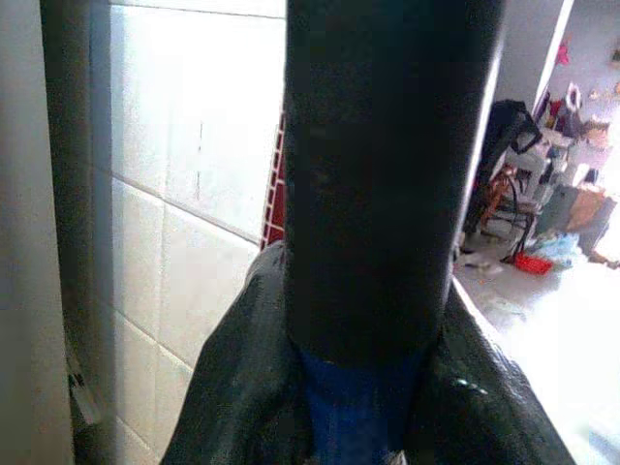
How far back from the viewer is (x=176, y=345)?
0.574 m

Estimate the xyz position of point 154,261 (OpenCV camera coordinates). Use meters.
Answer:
(-0.222, 0.046, 0.560)

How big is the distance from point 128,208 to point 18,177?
14.0 cm

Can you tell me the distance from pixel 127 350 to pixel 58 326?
138 mm

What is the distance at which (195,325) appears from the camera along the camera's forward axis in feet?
1.758

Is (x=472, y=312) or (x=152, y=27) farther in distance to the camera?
(x=152, y=27)

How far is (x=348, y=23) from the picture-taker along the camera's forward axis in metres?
0.060

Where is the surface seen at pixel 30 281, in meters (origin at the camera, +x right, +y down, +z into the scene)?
(-0.357, 0.067, 0.500)

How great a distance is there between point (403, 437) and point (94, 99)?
2.042 feet

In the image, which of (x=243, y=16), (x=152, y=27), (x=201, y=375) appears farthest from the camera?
(x=152, y=27)

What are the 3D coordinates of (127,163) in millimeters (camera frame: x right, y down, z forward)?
(-253, -91, 543)

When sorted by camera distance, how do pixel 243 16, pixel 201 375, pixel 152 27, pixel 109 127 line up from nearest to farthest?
pixel 201 375
pixel 243 16
pixel 152 27
pixel 109 127

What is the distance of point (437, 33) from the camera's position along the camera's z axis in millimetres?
60

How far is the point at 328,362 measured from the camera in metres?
0.058

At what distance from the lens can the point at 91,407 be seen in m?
0.754

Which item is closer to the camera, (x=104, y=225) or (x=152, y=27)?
(x=152, y=27)

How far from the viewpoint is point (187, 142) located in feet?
1.511

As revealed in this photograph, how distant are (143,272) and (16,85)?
0.917 feet

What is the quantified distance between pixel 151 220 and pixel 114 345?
11.42 inches

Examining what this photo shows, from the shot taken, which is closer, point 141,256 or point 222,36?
point 222,36

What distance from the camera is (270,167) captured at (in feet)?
1.261

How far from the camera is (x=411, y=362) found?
60 millimetres

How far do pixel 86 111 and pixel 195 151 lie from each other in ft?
0.781
